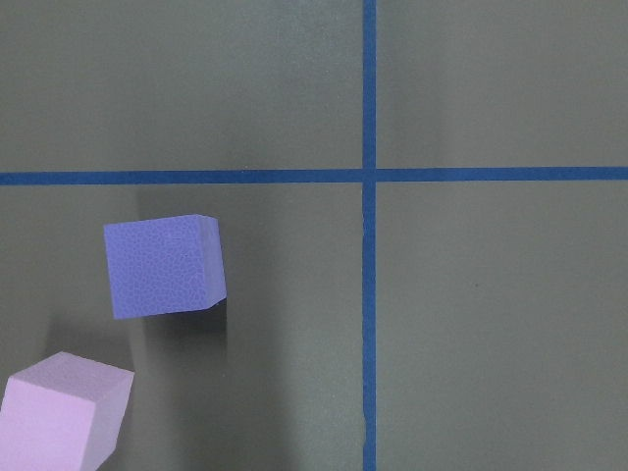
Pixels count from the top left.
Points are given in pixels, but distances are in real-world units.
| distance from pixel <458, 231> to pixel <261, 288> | 15.6 cm |
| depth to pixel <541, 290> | 34.1 cm |
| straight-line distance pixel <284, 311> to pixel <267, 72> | 18.2 cm |
